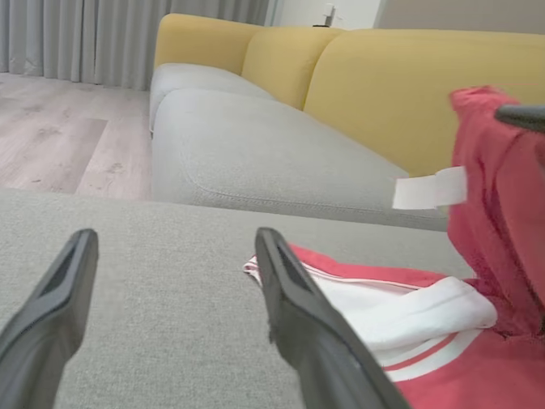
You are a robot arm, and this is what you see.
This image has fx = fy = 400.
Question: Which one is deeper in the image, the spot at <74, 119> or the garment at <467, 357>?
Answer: The spot at <74, 119>.

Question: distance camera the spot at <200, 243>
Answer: Roughly 0.376 meters.

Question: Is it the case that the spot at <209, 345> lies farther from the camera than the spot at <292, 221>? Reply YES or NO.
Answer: NO.

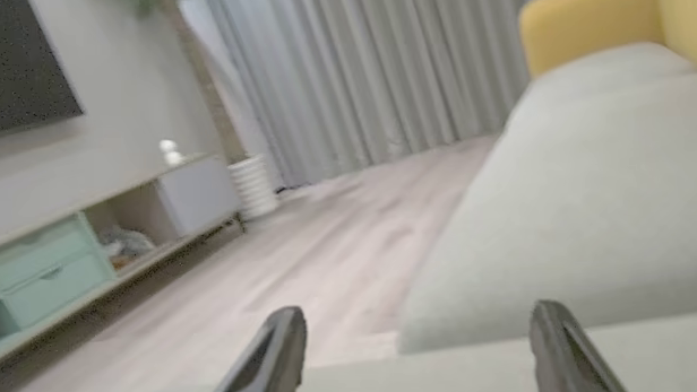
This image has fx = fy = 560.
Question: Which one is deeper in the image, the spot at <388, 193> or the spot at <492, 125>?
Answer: The spot at <492, 125>.

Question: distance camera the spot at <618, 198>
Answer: Roughly 0.651 meters.

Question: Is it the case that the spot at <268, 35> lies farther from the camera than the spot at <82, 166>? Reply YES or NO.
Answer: YES.

